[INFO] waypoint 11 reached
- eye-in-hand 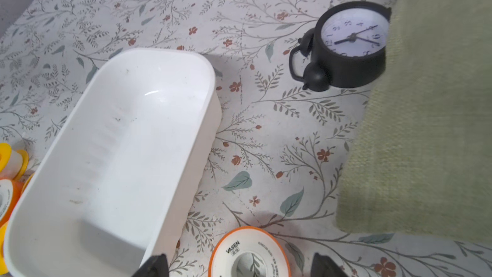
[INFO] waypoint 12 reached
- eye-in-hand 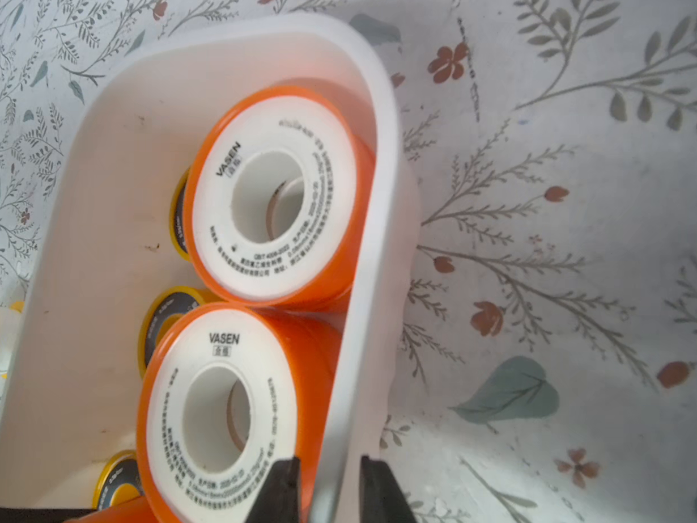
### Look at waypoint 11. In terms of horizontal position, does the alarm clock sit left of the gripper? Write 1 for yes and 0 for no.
0

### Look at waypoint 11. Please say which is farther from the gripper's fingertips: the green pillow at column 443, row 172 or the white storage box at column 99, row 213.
the white storage box

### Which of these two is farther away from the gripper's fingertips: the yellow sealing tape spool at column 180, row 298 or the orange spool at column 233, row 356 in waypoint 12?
the yellow sealing tape spool

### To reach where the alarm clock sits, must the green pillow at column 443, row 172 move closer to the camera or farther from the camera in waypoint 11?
farther

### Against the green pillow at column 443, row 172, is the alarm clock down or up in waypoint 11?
up

